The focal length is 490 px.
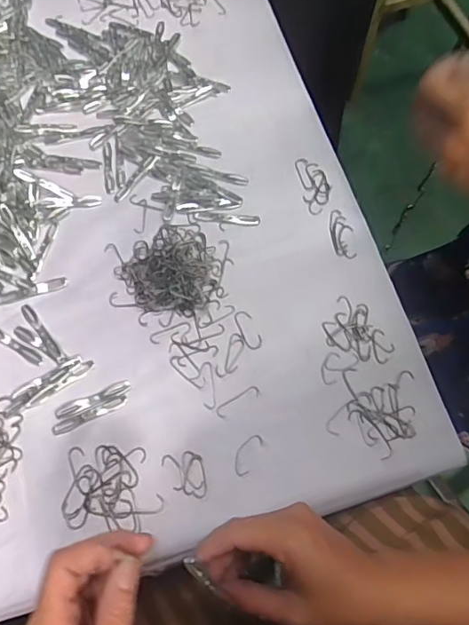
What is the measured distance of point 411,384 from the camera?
463 millimetres

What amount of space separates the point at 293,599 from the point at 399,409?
7.96 inches

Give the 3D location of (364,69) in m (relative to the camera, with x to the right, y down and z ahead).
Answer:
(0.378, -0.706, 1.416)

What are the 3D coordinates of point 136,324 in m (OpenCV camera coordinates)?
(-0.097, 0.012, 0.488)

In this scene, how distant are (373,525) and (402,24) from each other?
1.64 m

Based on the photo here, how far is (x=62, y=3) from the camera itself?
649 millimetres

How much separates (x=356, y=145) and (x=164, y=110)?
0.95 meters

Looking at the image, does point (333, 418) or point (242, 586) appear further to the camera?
point (333, 418)

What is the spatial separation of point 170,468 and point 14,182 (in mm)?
343

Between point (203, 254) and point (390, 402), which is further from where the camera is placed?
point (203, 254)

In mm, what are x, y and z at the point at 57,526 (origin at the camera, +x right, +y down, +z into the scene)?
(-149, 180, 422)

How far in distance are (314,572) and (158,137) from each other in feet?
1.53

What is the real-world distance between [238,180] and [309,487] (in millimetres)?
326

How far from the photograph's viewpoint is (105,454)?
0.44 metres

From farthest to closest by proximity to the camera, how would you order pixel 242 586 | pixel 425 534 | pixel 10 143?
pixel 10 143 > pixel 425 534 > pixel 242 586

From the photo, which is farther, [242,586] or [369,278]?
[369,278]

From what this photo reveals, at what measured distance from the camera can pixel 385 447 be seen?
44.4 centimetres

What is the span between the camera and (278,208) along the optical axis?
0.53 m

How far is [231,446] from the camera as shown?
17.58 inches

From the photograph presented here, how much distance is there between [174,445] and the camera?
44.7 centimetres

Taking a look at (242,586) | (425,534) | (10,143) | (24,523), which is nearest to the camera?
(242,586)

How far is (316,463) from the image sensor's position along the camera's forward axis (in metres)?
0.44

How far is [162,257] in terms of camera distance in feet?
1.64
